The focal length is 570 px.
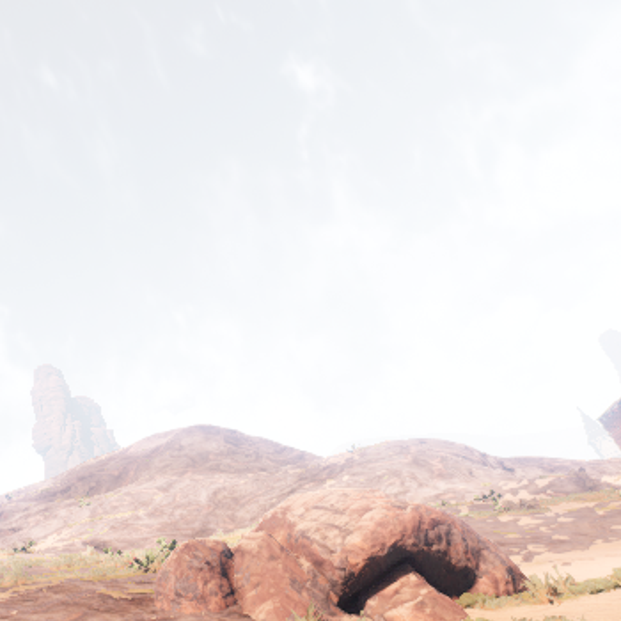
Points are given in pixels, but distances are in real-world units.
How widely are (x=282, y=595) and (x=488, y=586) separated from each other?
3097mm

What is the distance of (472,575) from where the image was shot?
336 inches

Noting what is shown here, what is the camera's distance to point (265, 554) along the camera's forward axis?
8.27 meters

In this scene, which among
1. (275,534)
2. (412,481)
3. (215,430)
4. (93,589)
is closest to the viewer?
(93,589)

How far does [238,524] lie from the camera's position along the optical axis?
86.5ft

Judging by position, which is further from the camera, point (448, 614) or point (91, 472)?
point (91, 472)

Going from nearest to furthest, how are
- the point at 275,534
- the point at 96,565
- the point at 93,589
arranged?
the point at 93,589 → the point at 275,534 → the point at 96,565

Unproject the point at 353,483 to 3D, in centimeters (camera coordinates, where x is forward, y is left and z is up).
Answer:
(2848, -207, -912)

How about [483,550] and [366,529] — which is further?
[483,550]

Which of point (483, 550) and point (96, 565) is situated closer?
point (483, 550)

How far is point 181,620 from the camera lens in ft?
23.5

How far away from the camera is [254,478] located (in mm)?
33871

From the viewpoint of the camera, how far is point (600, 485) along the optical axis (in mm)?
24921

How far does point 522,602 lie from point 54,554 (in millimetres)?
17216

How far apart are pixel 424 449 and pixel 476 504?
34.3 feet

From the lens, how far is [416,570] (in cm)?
847

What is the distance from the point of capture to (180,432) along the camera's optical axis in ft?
160

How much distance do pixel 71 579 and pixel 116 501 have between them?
24.6 m

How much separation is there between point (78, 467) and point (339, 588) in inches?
1770

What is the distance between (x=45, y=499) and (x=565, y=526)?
33185 mm

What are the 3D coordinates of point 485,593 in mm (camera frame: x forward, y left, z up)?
(8354, -2532, -4281)

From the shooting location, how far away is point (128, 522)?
86.5ft

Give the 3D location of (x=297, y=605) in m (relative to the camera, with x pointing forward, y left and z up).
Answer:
(7.45, 0.19, -4.20)
